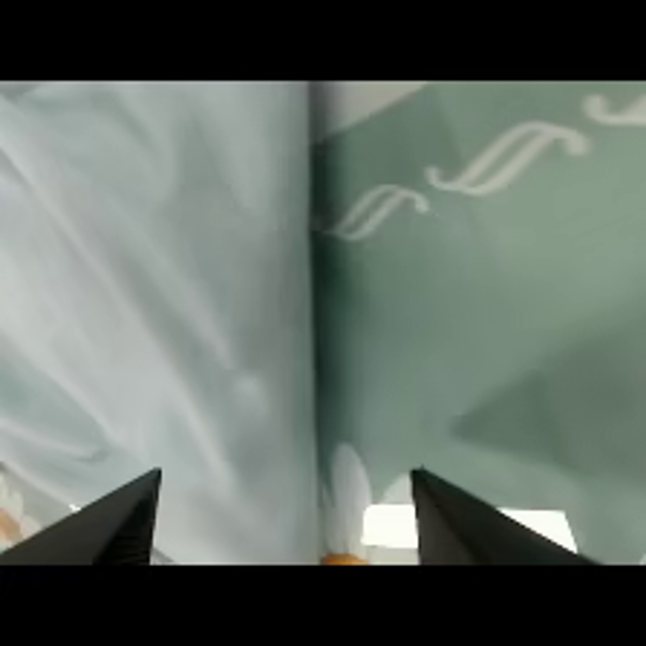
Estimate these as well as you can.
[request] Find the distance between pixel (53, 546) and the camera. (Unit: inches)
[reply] Roughly 5.4 in from the viewpoint.
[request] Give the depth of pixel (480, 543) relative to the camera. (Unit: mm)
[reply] Roughly 146 mm.
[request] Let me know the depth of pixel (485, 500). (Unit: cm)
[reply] 18.1 cm.
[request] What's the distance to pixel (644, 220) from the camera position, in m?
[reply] 0.125 m, roughly.
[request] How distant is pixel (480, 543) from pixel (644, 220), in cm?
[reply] I'd say 7.4 cm.
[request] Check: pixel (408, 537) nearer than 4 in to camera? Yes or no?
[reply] No
